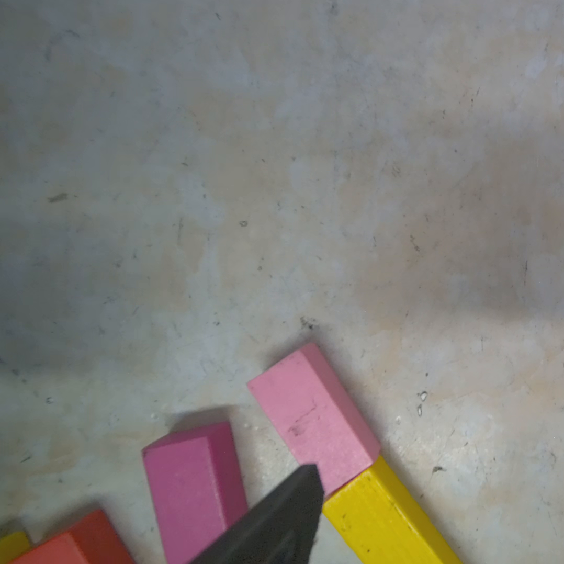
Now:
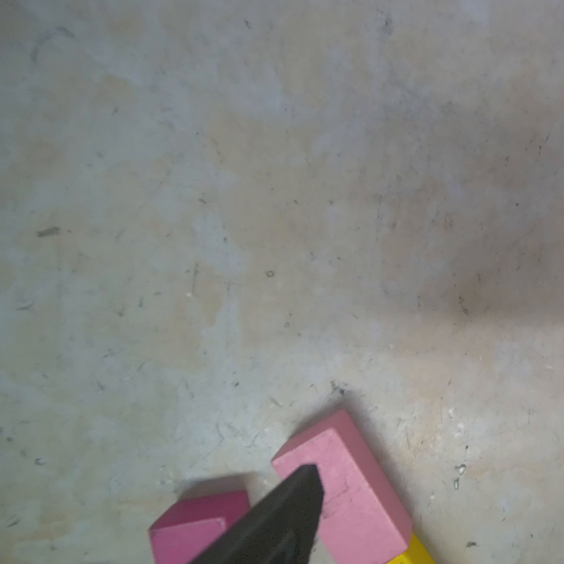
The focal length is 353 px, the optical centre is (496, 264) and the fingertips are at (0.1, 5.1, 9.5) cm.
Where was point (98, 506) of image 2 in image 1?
[100, 440]
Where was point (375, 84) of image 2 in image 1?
[326, 57]
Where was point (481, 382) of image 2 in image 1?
[435, 313]
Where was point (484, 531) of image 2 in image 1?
[449, 456]
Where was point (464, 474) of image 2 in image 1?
[426, 400]
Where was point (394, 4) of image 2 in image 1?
out of view
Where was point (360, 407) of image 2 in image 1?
[327, 340]
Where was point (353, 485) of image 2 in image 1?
[321, 403]
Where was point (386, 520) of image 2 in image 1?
[352, 436]
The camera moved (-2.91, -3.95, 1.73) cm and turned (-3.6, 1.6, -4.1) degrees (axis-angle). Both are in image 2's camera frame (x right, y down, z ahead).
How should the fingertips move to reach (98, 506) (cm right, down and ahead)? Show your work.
In image 1: (100, 440)
Lens distortion: small
Without the rotation = (100, 440) rotated by (3.6, -1.6, 4.1) degrees = (77, 389)
Parallax in y = 389 − 506 = -117 px
Pixels from centre = 389 − 264 = 125 px
Depth = (focal length × move down − pixels from centre × move ahead) ÷ parallax = (353 × (-3.95) − 125 × 1.73) ÷ (-117) = (-1394.35 − 216.25) ÷ (-117) = -1610.6 ÷ (-117) = 13.8 cm
Right of the camera ≈ -15.7 cm
Down from the camera ≈ 8.8 cm
From the fingertips = (right, down, depth) − fingertips = (-15.7, 8.8, 13.8) − (0.1, 5.1, 9.5) = (-15.8, 3.7, 4.3) cm
Between the fingers? no
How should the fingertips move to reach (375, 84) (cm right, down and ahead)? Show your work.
In image 1: (326, 57)
Lens distortion: small
Without the rotation = (326, 57) rotated by (3.6, -1.6, 4.1) degrees = (323, 10)
Parallax in y = 10 − 84 = -74 px
Pixels from centre = 10 − 264 = -254 px
Depth = (focal length × move down − pixels from centre × move ahead) ÷ parallax = (353 × (-3.95) − (-254) × 1.73) ÷ (-74) = (-1394.35 − (-439.42)) ÷ (-74) = -954.93 ÷ (-74) = 12.9 cm
Right of the camera ≈ -4.4 cm
Down from the camera ≈ -6.2 cm
From the fingertips = (right, down, depth) − fingertips = (-4.4, -6.2, 12.9) − (0.1, 5.1, 9.5) = (-4.5, -11.3, 3.4) cm
Between the fingers? no
